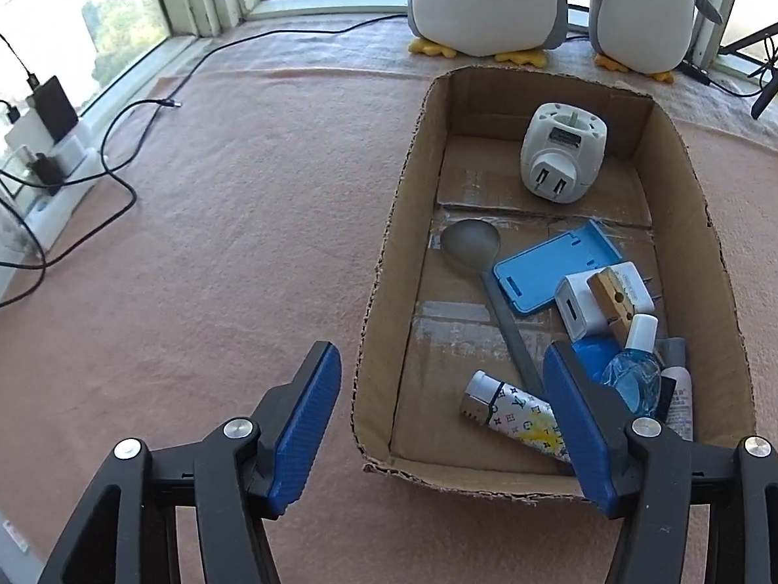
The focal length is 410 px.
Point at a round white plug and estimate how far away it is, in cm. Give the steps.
Pixel: (563, 155)
Endpoints: (522, 140), (601, 166)
Apparent size = √((601 - 522)² + (166 - 140)²) = 83 px
Physical size ≈ 5.3 cm
Distance from the camera = focal length × physical size / apparent size = 410 × 5.3 / 83 = 26.2 cm
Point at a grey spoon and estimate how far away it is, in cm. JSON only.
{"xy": [471, 245], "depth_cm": 24.9}
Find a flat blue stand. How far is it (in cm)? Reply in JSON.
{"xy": [551, 267], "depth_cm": 23.8}
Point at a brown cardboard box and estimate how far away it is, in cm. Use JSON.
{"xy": [407, 175], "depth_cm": 21.1}
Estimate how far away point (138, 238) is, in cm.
26.4
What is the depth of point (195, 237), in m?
0.263
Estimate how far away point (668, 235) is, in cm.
23.5
